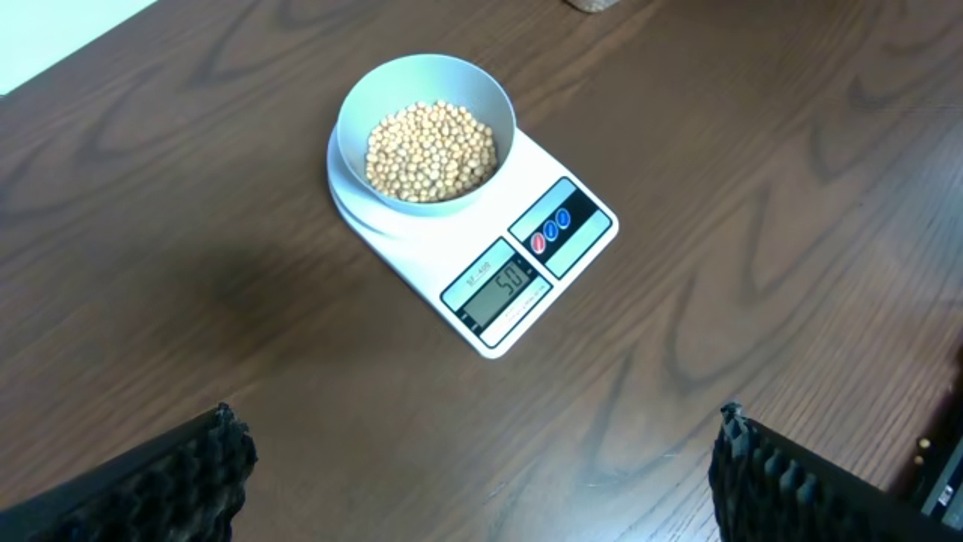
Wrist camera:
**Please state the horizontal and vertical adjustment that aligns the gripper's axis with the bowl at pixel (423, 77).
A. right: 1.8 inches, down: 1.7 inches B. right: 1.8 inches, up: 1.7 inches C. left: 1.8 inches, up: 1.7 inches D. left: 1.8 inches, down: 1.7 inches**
C.

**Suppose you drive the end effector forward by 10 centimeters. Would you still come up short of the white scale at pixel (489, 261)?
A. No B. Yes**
B.

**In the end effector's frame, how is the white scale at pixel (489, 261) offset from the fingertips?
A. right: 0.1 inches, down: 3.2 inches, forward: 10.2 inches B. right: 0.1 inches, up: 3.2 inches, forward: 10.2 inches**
A.

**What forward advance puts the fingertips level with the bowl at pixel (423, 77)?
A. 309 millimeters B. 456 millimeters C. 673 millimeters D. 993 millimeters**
A.

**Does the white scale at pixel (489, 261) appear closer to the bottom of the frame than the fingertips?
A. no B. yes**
A.

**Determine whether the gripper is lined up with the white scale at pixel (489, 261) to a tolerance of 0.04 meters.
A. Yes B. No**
B.

